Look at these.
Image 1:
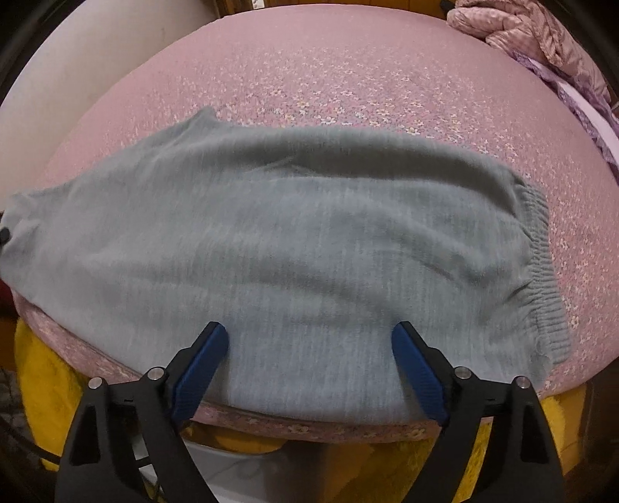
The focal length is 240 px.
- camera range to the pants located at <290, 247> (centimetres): 12.3
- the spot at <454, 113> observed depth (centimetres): 18.4
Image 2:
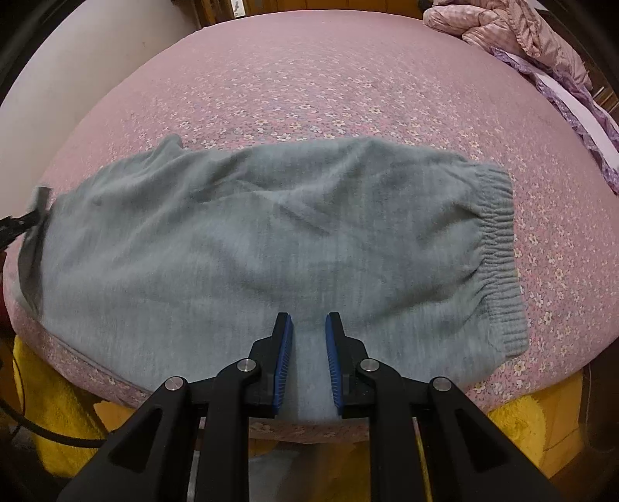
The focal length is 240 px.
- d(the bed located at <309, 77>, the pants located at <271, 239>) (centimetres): 25.6
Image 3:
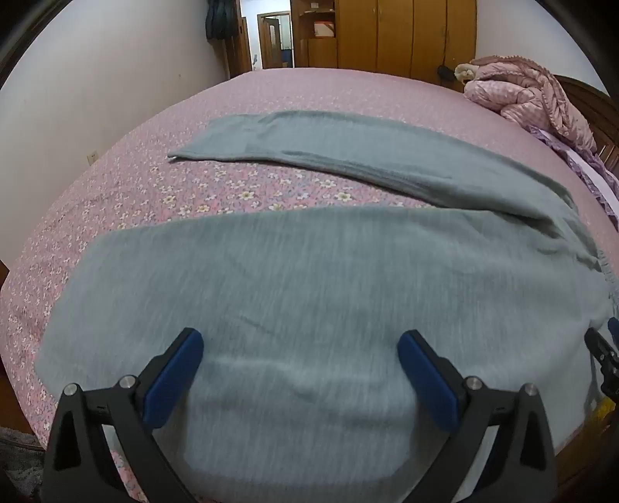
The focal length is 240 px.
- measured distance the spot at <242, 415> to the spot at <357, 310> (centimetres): 8.4
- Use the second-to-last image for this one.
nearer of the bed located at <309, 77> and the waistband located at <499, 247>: waistband
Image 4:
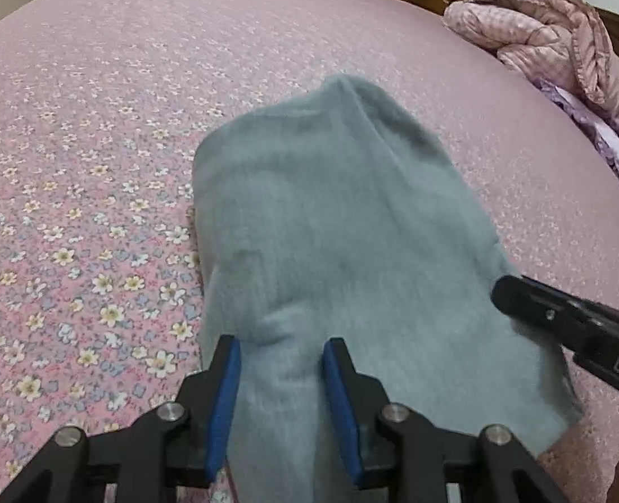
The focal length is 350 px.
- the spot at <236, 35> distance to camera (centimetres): 32.9
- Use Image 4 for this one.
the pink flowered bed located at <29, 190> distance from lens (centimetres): 14.1
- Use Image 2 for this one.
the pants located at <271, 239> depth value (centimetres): 13.4
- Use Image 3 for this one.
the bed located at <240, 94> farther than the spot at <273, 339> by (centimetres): 42.9
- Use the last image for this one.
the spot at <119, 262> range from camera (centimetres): 13.7
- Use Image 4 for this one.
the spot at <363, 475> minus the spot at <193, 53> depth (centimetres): -21.4
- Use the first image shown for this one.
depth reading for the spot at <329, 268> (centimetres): 11.8
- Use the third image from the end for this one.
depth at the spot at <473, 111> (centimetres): 21.2
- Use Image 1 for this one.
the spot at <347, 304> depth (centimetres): 11.2
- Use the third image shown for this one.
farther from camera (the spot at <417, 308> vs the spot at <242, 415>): spot at <417, 308>
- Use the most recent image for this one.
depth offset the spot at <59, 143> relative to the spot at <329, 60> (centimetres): -18.1
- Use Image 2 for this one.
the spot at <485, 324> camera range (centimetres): 11.0
